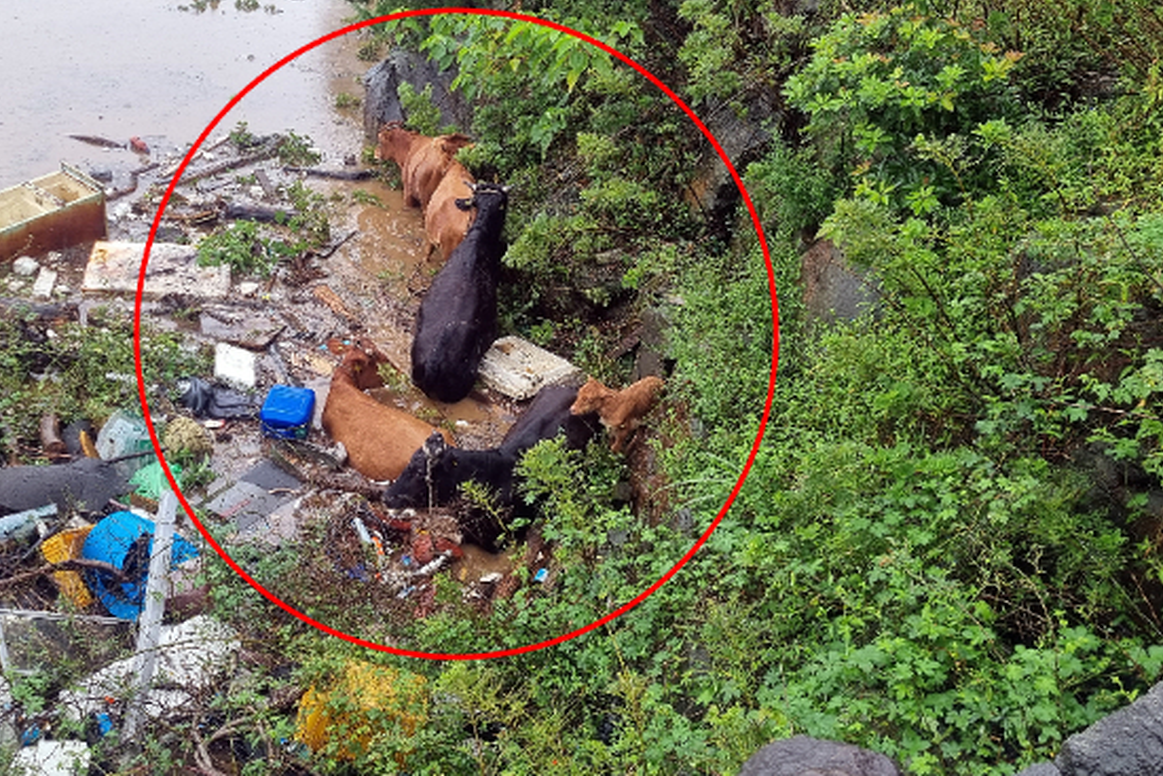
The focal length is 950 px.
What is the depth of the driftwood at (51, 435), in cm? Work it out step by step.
Endpoints: (44, 412), (57, 458)
Physical size ≈ 29.6 cm
Apparent size = √((57 - 44)² + (458 - 412)²) = 48 px
Distance = focal length × physical size / apparent size = 950 × 29.6 / 48 = 585.8 cm
